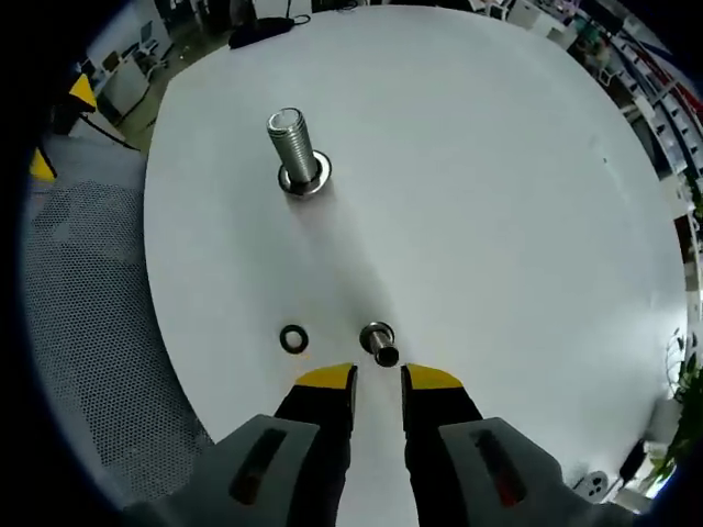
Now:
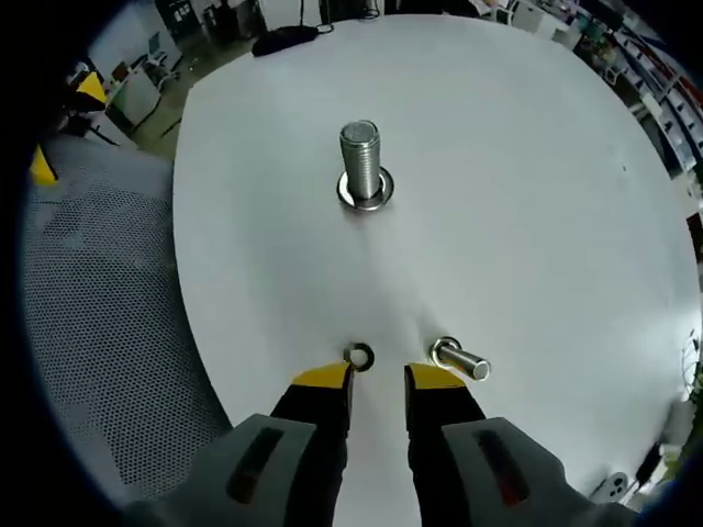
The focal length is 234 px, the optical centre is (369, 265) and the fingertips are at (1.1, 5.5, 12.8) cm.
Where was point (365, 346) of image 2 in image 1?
[299, 328]
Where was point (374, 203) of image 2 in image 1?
[310, 188]
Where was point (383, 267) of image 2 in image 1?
[321, 251]
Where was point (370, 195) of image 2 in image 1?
[308, 181]
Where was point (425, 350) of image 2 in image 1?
[359, 335]
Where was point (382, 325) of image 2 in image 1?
[321, 310]
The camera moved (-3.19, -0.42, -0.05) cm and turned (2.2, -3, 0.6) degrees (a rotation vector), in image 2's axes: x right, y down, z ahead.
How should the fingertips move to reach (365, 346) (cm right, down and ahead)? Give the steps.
In image 1: (299, 328)
Lens distortion: small
Without the rotation = (299, 328) rotated by (-2.2, 3, -0.6) degrees = (312, 337)
Parallax in x = 312 − 365 = -53 px
Pixels from centre = 312 − 369 = -57 px
Depth = (focal length × move right − pixels from centre × move ahead) / parallax = (234 × (-3.19) − (-57) × (-0.05)) / (-53) = (-746.46 − 2.85) / (-53) = -749.31 / (-53) = 14.1 cm
Right of the camera ≈ -0.3 cm
Down from the camera ≈ 5.1 cm
Offset = (right, down, depth) − fingertips = (-0.3, 5.1, 14.1) − (1.1, 5.5, 12.8) = (-1.4, -0.4, 1.3) cm
Between the fingers? maybe
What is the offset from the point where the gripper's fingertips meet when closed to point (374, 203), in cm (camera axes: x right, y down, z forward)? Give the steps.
In image 1: (310, 188)
Lens distortion: too large to triangulate
Depth by eye ≈ 14.2 cm
Right of the camera = (x − centre x) × depth / focal length = (374 − 369) × 14.2 / 234 = 0.3 cm
Down from the camera = (y − centre y) × depth / focal length = (203 − 265) × 14.2 / 234 = -3.8 cm
Offset = (right, down, depth) − fingertips = (0.3, -3.8, 14.2) − (1.1, 5.5, 12.8) = (-0.8, -9.3, 1.4) cm
Between the fingers? no
